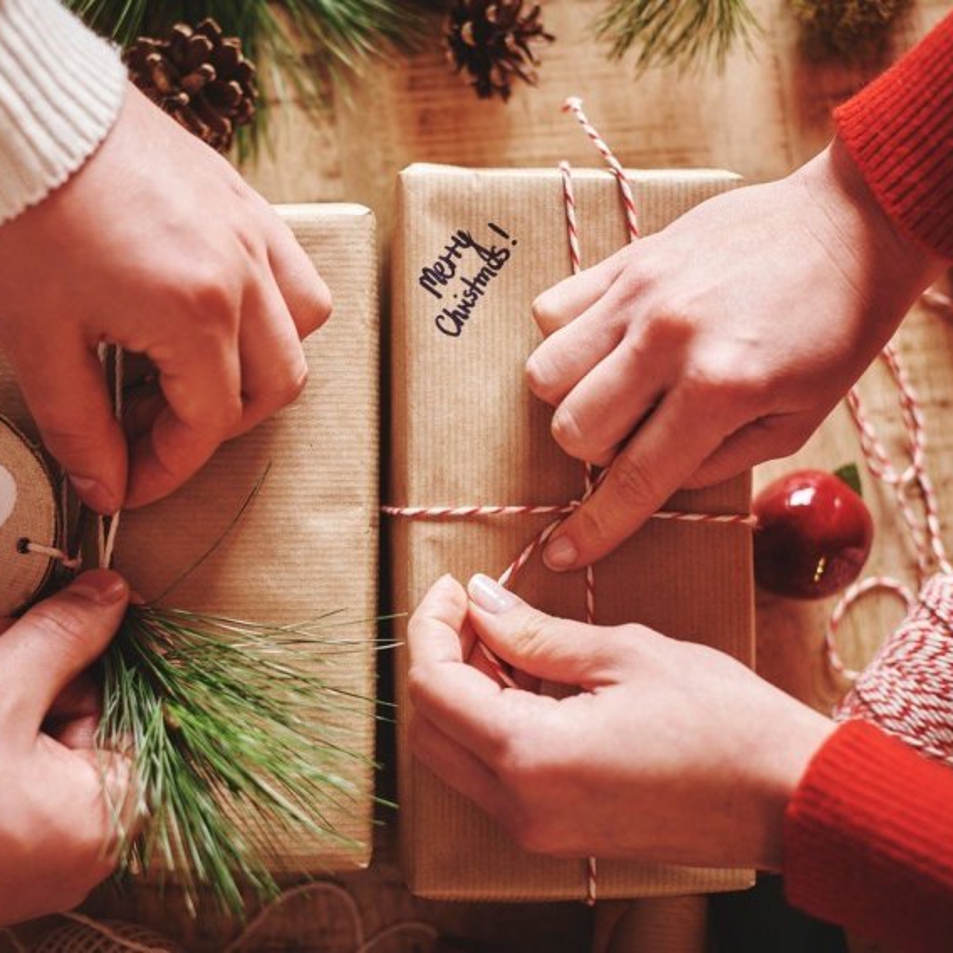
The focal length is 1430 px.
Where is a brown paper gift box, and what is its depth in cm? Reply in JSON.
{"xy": [525, 463], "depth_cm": 56.3}
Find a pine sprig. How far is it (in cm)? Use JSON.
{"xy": [227, 745], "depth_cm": 51.5}
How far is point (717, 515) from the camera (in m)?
0.564
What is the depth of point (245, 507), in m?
0.558
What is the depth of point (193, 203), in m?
0.482
